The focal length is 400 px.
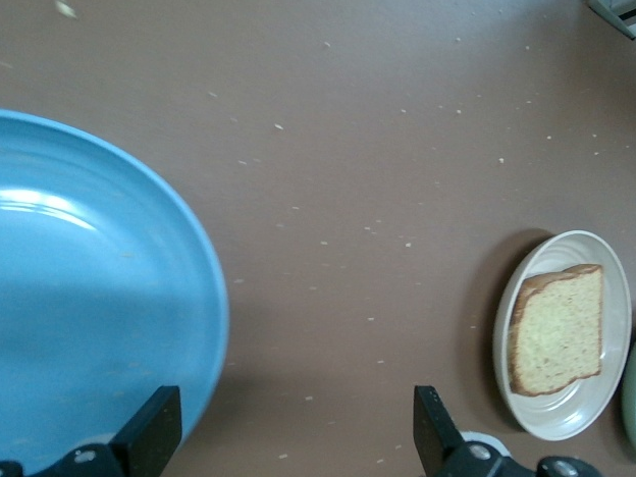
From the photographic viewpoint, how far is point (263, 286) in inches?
9.96

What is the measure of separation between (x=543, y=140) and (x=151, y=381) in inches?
15.12

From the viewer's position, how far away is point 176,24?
0.225 meters

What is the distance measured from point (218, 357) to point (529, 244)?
30.1cm

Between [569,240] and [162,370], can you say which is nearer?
[162,370]

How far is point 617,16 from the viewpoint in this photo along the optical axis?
1.327 ft

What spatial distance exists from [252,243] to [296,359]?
8.4cm

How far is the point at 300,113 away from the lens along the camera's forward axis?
26.1 cm

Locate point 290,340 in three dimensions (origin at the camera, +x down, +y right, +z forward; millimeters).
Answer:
(68, -18, 262)

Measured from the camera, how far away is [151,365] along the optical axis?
21.3 cm

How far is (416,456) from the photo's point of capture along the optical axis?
0.314 metres

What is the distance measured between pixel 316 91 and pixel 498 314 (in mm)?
235

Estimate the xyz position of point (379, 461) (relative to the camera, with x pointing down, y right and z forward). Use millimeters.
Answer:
(171, 47, 298)

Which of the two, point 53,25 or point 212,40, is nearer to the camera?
point 53,25

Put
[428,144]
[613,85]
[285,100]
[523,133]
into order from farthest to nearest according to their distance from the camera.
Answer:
1. [613,85]
2. [523,133]
3. [428,144]
4. [285,100]

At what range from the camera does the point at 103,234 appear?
0.204m

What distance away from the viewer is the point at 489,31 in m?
0.335
